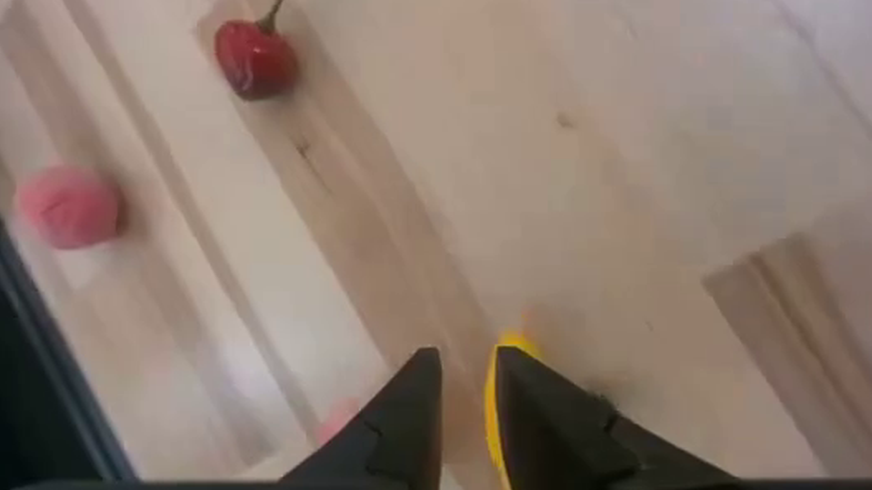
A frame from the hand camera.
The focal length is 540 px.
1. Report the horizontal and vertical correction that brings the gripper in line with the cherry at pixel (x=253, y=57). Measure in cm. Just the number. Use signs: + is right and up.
-5.8, 6.0
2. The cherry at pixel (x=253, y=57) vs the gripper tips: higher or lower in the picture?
higher
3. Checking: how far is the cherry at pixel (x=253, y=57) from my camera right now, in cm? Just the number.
15.4
